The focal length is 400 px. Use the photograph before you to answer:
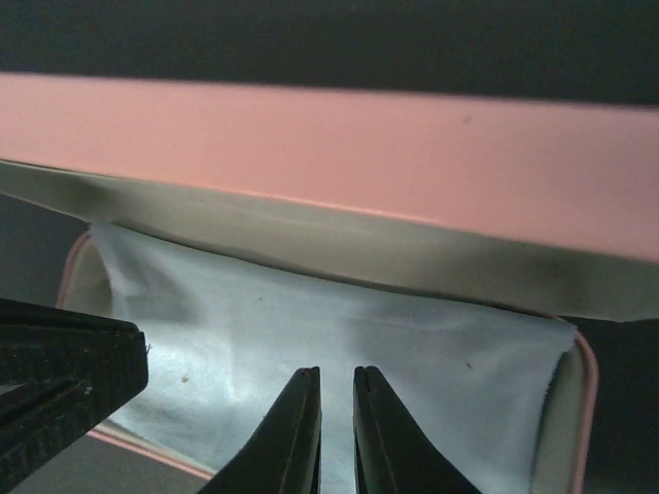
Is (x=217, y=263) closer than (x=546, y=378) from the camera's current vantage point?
No

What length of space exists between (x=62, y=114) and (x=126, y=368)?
0.228ft

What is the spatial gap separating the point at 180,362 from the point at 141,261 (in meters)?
0.04

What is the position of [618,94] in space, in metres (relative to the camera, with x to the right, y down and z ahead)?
(0.080, -0.042, 0.109)

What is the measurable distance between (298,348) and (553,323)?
69 millimetres

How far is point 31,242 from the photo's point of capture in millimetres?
167

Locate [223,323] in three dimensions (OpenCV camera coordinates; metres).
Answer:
(-0.033, 0.024, 0.130)

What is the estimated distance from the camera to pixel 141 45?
162 mm

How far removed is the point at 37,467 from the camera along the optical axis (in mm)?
89

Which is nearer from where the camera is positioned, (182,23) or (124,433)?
(124,433)

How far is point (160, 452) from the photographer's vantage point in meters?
0.13

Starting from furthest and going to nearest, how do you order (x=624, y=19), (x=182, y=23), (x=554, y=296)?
1. (x=182, y=23)
2. (x=624, y=19)
3. (x=554, y=296)

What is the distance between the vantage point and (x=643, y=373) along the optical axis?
10.1 cm

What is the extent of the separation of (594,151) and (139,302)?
13.9 centimetres

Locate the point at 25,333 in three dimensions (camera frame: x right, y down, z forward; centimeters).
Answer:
(-6.4, 1.8, 8.5)

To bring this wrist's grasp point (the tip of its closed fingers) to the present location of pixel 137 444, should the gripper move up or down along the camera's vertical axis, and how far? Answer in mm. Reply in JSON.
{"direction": "down", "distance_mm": 30}

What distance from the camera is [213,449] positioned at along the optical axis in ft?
0.41

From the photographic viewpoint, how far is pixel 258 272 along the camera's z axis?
0.12 meters

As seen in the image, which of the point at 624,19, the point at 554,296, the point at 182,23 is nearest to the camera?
the point at 554,296

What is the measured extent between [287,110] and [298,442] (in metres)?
0.05

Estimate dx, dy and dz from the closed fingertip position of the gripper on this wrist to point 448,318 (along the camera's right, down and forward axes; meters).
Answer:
(0.029, -0.015, 0.010)

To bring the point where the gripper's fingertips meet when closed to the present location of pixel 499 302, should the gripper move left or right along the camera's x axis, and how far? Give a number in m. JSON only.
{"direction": "right", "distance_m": 0.041}

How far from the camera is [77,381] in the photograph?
0.310 ft

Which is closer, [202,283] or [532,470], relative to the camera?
[532,470]

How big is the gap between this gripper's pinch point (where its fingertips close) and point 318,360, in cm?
2.5

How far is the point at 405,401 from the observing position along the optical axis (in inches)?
4.39
